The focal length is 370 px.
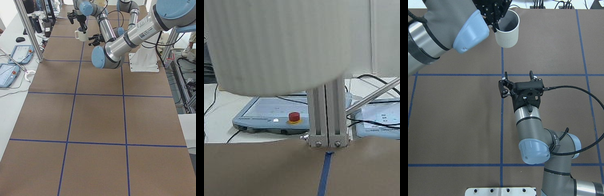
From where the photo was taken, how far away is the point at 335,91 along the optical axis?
1.944 ft

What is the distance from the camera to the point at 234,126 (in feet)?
3.253

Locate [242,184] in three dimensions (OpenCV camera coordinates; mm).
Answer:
(-88, 127, 556)

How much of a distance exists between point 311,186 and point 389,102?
1.738 ft

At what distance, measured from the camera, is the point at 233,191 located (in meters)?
0.542

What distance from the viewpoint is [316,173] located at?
1.856ft

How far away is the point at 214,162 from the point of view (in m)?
0.629

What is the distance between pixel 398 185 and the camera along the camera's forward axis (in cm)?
51.6

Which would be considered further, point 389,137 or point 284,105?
point 284,105

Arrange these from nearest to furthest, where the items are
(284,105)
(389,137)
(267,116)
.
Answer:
(389,137), (267,116), (284,105)

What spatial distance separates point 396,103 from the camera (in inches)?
38.95

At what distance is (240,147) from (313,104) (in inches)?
6.40

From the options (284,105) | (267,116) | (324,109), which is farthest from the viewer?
(284,105)

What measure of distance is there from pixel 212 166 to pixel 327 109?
8.22 inches

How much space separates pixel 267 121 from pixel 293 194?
0.449 m

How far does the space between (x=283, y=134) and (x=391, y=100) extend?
314 millimetres

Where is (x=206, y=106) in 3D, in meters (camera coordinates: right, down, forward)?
(-0.300, 0.025, 1.193)

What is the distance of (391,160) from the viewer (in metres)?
0.580

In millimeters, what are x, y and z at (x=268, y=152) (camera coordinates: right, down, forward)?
(-57, 93, 641)

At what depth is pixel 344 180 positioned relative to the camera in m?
0.540

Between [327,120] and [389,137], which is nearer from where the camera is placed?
[327,120]

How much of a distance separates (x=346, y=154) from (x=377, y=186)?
0.327 ft
